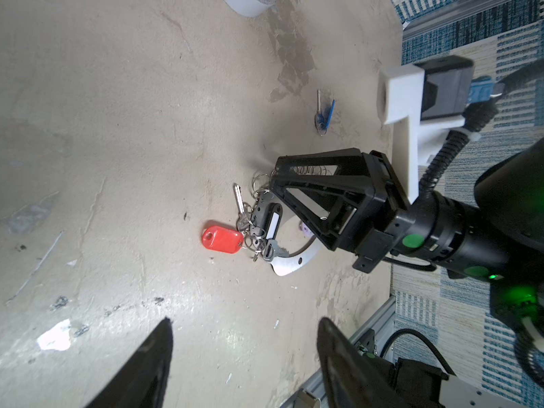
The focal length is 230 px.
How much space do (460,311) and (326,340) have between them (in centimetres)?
75.0

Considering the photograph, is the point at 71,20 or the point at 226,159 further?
the point at 226,159

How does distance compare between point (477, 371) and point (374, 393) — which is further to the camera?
point (477, 371)

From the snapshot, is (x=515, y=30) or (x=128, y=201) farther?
(x=515, y=30)

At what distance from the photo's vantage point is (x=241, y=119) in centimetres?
23.0

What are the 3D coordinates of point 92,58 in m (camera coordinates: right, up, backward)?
(-0.115, 0.087, -0.131)

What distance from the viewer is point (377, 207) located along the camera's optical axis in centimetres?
18.4

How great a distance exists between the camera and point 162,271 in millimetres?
175

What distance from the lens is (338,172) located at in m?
0.23

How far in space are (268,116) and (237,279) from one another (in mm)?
173

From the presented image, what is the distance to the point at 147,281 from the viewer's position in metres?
0.17

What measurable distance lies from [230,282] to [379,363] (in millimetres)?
382

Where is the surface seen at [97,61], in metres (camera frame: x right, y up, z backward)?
(-0.114, 0.087, -0.133)

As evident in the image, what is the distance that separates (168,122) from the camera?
17.2cm

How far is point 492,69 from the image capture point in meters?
0.61

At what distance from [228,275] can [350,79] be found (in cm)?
38.5

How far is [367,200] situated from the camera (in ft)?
0.59
